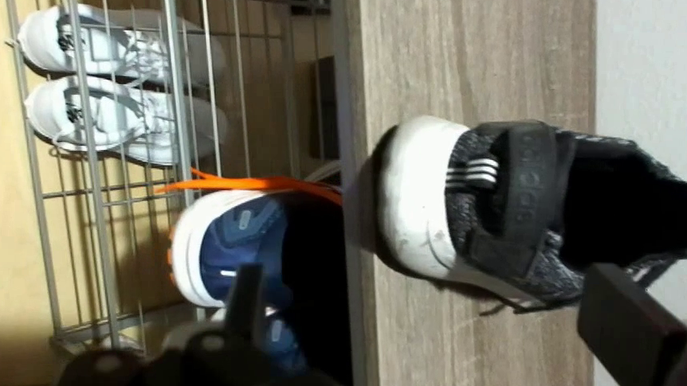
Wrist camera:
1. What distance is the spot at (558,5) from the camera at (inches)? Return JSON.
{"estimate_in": 18.4}
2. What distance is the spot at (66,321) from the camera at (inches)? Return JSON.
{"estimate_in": 32.4}
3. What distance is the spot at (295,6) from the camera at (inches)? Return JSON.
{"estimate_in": 42.8}
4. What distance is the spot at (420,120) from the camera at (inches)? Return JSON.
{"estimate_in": 12.7}
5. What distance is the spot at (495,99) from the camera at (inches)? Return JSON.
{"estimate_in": 16.2}
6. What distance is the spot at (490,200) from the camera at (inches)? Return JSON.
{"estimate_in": 10.9}
